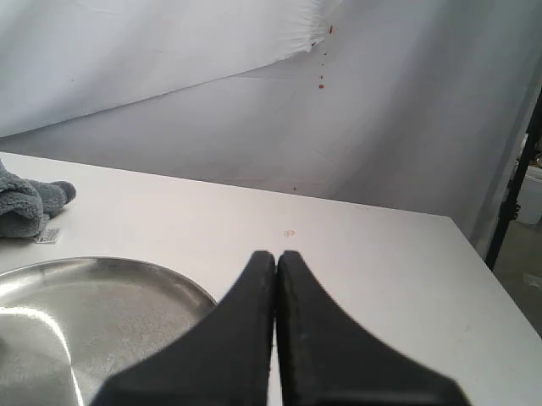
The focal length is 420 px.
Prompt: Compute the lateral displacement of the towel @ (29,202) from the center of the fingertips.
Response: 25.2 cm to the left, approximately.

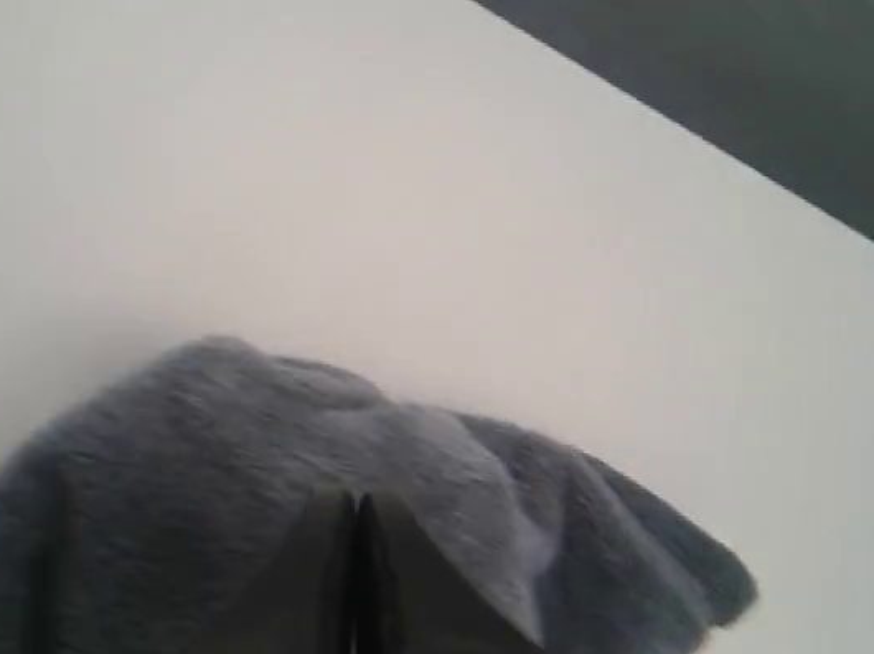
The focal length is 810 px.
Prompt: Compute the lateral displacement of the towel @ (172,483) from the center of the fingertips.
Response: 3.9 cm to the left, approximately.

